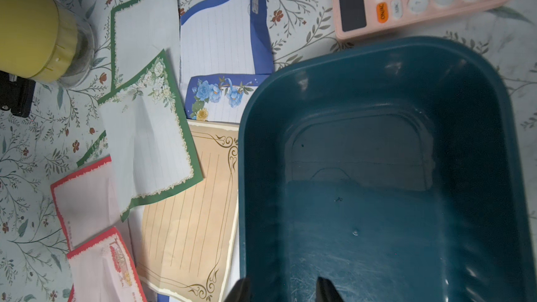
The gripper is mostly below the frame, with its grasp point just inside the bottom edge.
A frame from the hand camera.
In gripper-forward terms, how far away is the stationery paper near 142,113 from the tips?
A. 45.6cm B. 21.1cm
B
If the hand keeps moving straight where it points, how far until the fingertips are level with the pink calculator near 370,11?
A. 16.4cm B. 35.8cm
A
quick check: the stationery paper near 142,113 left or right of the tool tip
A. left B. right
A
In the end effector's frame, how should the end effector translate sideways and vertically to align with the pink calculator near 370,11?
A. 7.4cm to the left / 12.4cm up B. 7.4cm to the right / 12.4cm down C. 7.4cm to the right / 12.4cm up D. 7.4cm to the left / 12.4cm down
C
